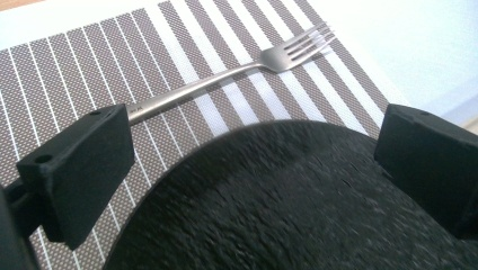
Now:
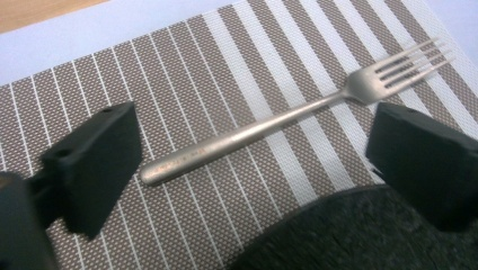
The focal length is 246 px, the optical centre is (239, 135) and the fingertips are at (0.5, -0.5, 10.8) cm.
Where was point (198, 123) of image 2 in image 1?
[136, 85]
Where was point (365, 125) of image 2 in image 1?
[276, 88]
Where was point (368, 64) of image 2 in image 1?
[278, 44]
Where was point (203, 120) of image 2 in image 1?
[141, 83]
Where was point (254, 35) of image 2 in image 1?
[187, 22]
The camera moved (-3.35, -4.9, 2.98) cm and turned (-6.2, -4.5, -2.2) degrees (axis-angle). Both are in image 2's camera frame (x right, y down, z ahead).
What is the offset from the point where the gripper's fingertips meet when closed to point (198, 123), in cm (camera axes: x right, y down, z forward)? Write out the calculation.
Same point in image 1: (136, 85)
Lens distortion: small
With the camera's turn undone = (136, 85) rotated by (6.2, 4.5, 2.2) degrees = (158, 55)
Parallax in y = 55 - 123 = -68 px
Pixels from centre = 55 - 135 = -80 px
Depth = (focal length * move down - pixels from centre * move ahead) / parallax = (246 * (-4.9) - (-80) * 2.98) / (-68) = (-1205.4 - (-238.4)) / (-68) = -967 / (-68) = 14.2 cm
Right of the camera = (x - centre x) * depth / focal length = (198 - 239) * 14.2 / 246 = -2.4 cm
Down from the camera = (y - centre y) * depth / focal length = (123 - 135) * 14.2 / 246 = -0.7 cm
Offset = (right, down, depth) - fingertips = (-2.4, -0.7, 14.2) - (0.5, -0.5, 10.8) = (-2.9, -0.2, 3.4) cm
Between the fingers? no
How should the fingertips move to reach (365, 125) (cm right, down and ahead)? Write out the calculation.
Same point in image 1: (276, 88)
Lens distortion: small
With the camera's turn undone = (276, 88) rotated by (6.2, 4.5, 2.2) degrees = (300, 61)
Parallax in x = 300 - 365 = -65 px
Pixels from centre = 300 - 239 = 61 px
Depth = (focal length * move right - pixels from centre * move ahead) / parallax = (246 * (-3.35) - 61 * 2.98) / (-65) = (-824.1 - 181.78) / (-65) = -1005.88 / (-65) = 15.5 cm
Right of the camera: about 8.1 cm
Down from the camera: about -0.6 cm
Offset = (right, down, depth) - fingertips = (8.1, -0.6, 15.5) - (0.5, -0.5, 10.8) = (7.6, -0.1, 4.7) cm
Between the fingers? no
